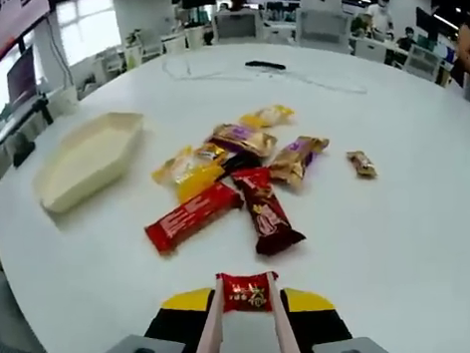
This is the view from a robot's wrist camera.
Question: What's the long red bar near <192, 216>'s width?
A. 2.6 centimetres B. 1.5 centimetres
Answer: A.

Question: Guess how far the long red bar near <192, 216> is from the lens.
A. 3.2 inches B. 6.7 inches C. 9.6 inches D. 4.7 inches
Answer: B.

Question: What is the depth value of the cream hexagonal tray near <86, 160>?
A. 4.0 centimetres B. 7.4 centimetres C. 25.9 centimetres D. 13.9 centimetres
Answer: C.

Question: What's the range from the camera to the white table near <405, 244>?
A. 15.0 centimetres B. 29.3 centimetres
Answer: A.

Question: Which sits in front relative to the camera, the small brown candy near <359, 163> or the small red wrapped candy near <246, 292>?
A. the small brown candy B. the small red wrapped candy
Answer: B.

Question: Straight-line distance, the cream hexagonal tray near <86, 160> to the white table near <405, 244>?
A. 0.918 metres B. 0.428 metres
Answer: B.

